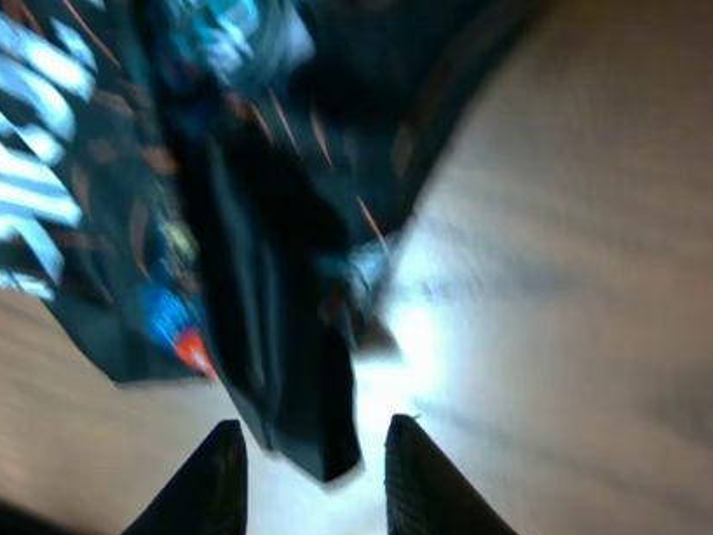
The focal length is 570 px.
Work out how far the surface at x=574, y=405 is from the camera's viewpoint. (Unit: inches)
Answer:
7.3 inches
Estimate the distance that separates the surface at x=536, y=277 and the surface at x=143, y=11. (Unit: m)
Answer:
0.128 metres
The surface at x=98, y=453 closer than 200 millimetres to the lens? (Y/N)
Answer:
N
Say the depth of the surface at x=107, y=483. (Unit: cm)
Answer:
25.4 centimetres
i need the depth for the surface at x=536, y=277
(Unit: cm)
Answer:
17.2 centimetres
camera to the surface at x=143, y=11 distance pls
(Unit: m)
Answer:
0.124 metres
